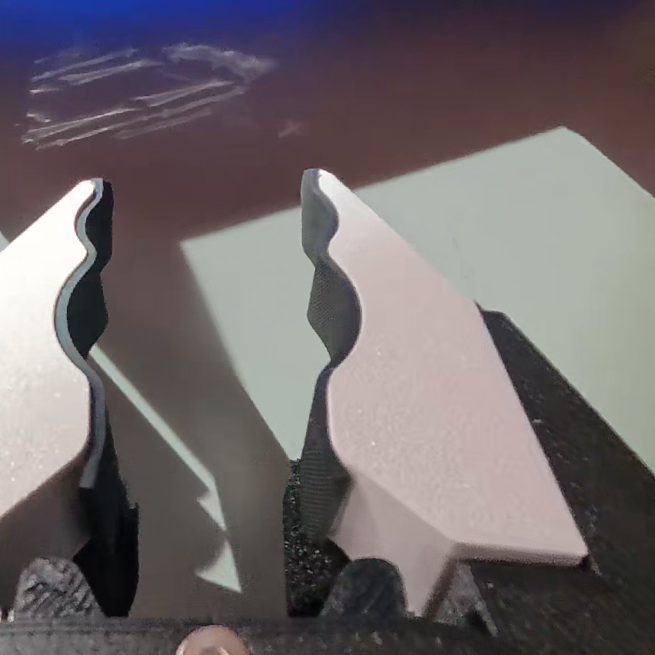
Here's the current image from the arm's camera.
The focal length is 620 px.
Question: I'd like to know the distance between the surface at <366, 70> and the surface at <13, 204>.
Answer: 131 mm.

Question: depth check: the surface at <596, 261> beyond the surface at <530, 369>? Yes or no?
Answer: Yes.

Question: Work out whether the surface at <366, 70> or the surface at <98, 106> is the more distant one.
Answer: The surface at <366, 70>.

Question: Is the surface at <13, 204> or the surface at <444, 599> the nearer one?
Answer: The surface at <444, 599>.

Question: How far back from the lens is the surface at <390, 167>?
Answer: 208 mm.

